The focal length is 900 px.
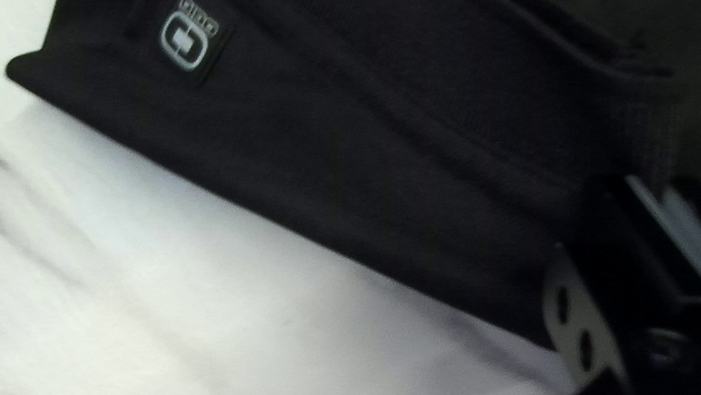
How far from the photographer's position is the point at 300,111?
238mm

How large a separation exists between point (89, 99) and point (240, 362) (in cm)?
10.8

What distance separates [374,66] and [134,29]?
7.3 cm

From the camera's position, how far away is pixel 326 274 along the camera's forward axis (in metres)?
0.291

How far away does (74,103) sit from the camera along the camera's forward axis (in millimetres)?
262

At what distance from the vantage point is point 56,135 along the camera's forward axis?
0.284 metres

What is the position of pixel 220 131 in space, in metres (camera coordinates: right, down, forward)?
(-0.036, -0.018, 0.249)

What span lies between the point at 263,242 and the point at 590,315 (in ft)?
0.547

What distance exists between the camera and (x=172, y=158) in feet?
0.843

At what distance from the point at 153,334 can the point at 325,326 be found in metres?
0.063

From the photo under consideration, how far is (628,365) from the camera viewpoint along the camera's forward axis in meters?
0.114

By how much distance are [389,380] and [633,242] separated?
179mm

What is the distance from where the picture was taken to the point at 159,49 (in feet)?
0.817

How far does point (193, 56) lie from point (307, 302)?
95mm

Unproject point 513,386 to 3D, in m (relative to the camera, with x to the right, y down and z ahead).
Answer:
(0.053, 0.062, 0.299)

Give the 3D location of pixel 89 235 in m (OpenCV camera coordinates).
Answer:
(-0.088, 0.013, 0.299)

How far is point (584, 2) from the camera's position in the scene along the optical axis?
9.59 inches

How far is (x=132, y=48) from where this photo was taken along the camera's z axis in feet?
0.830
